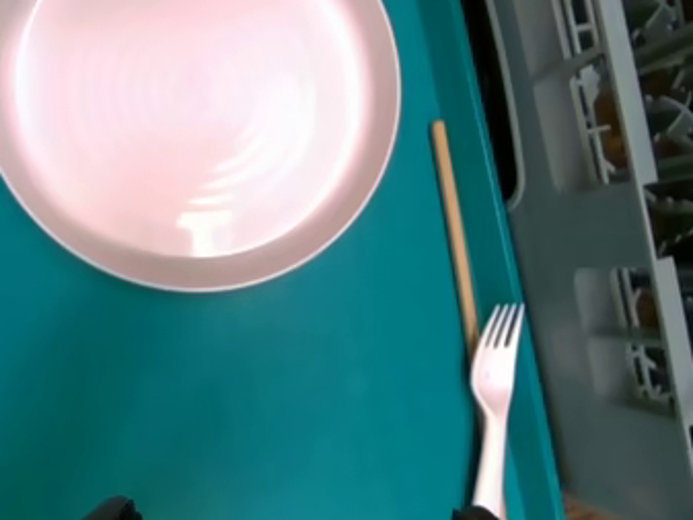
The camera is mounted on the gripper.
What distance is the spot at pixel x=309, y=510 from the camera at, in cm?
32.3 cm
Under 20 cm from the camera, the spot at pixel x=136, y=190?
No
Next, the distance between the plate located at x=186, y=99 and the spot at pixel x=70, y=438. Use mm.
165 mm
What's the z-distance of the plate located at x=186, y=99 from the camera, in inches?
12.1 in
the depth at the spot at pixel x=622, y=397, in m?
0.299 m
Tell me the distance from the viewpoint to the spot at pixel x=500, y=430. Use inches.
13.2 in
